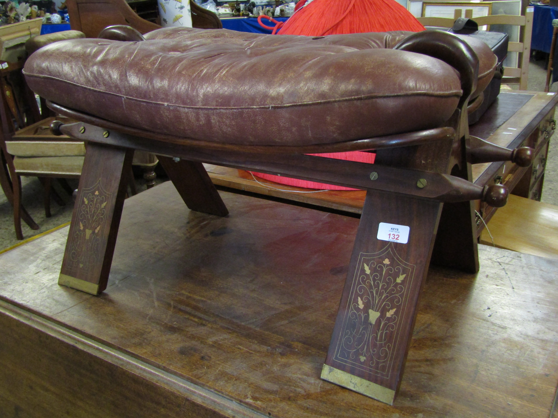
What's the range from the camera to the brown leather cushion at pixel (249,84) (m)?
Answer:
0.850 metres
Is it more than 0.54 metres from the camera to the wooden stool frame at pixel (387,202)?
Answer:
yes
How far away does point (337,169) sit from the point where this was shot (m)?
Answer:
0.895 metres
how far away is point (131,102) from the camera in this shot
Report lengths in m.
Answer:
0.922 metres
If you stretched a string from the wooden stool frame at pixel (387,202) straight to the brown leather cushion at pixel (249,84), how long would it be (m)?
Answer:
0.223 metres
Camera-to-point (189,117) range (m)?
Answer:
0.887 metres
depth of point (435,329)
Report lengths in m.
Answer:
0.990 metres
